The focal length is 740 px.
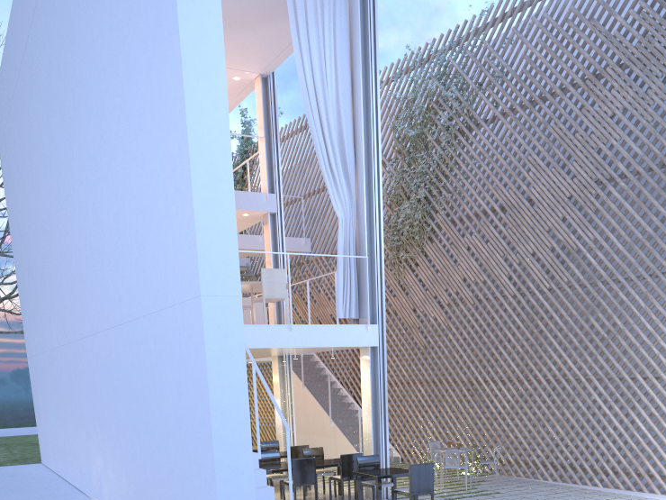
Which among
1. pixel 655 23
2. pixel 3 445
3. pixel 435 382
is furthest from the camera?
pixel 3 445

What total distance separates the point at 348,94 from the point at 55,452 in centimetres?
519

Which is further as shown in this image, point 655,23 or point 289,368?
point 289,368

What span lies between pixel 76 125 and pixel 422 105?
12.3 feet

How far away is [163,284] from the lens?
405 cm

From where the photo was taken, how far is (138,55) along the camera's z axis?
4.27 meters

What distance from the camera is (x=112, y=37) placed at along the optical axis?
472 centimetres

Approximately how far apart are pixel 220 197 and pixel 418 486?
2.32m

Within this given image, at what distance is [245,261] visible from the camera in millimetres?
11632

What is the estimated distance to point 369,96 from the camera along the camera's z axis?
249 inches

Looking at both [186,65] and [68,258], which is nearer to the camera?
[186,65]

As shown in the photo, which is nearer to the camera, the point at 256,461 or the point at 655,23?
the point at 256,461

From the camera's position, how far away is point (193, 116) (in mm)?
3623

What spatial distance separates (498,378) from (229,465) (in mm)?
4362

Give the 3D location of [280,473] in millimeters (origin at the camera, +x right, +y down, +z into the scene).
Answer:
(-458, 1767, 6100)

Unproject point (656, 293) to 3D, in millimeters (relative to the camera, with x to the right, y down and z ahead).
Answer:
(3026, 368, 7252)

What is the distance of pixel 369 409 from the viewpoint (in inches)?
235

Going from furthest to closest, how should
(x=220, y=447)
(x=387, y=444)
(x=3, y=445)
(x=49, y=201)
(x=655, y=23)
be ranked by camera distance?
(x=3, y=445) > (x=49, y=201) > (x=655, y=23) > (x=387, y=444) > (x=220, y=447)

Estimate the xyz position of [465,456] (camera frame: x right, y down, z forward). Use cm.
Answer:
(117, 170, 641)

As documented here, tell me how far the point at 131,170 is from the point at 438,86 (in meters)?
4.50

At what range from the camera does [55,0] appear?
6.17 meters

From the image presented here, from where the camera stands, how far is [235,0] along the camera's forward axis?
6663mm

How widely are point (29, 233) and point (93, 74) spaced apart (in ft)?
13.1
